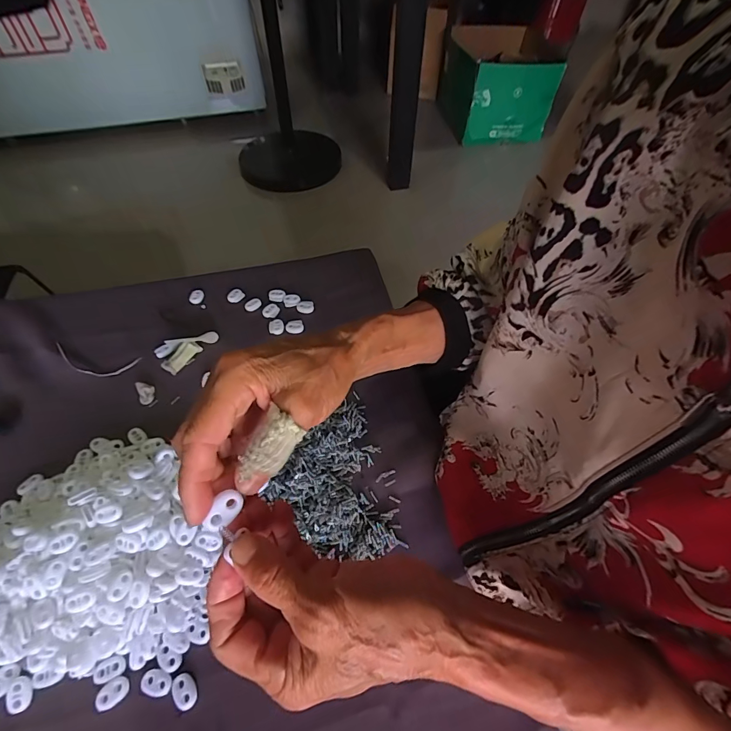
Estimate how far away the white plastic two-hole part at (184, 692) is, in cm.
30.3
